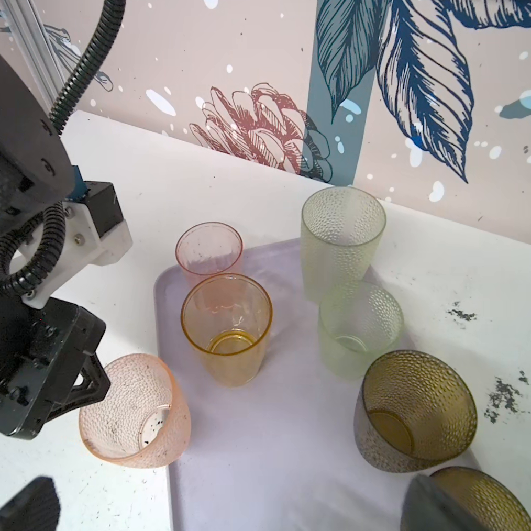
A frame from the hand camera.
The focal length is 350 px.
Question: Farther from the gripper's fingertips: the amber tumbler located at (416, 412) or the tall frosted tumbler located at (343, 214)?
Answer: the tall frosted tumbler

Question: The pale lilac tray located at (269, 476): which way does the amber tumbler located at (416, 412) have to move to get there, right or left?
Answer: left

Question: The tall frosted tumbler located at (343, 214) won't move. To reach it, does the pale lilac tray located at (269, 476) go up or down in the image?
Answer: up

